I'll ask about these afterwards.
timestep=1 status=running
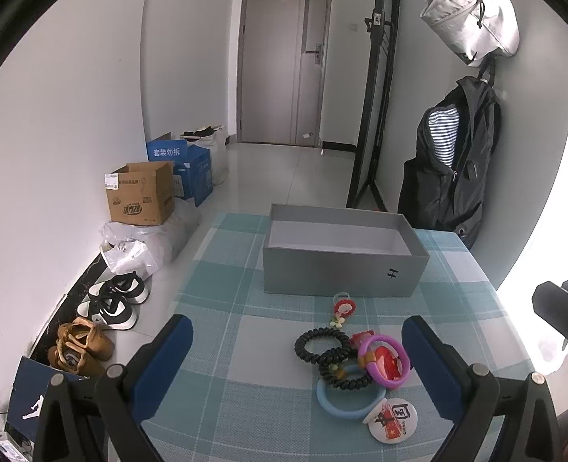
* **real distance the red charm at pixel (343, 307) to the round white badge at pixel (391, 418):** 0.122 meters
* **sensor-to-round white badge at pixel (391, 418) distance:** 0.137 meters
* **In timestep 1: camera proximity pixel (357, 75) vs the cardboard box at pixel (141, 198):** the cardboard box at pixel (141, 198)
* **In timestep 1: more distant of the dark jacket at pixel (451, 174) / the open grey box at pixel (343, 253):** the dark jacket
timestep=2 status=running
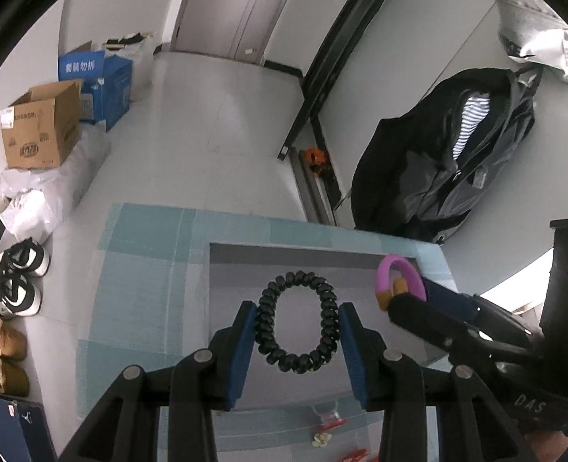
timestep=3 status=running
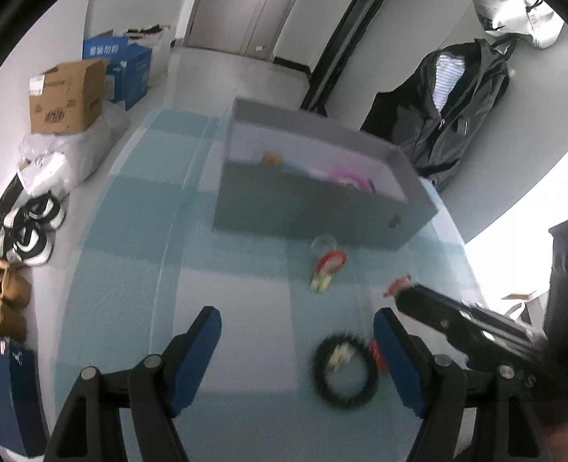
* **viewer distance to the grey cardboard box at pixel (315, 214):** 0.170 meters
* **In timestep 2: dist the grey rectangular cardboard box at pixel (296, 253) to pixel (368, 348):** 0.093 meters
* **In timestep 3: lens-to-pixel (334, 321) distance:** 0.159 meters
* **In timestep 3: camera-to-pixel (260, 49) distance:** 1.798 meters
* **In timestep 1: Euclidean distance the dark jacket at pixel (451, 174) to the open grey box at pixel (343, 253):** 0.367 meters
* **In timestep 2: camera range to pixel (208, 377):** 0.067 meters
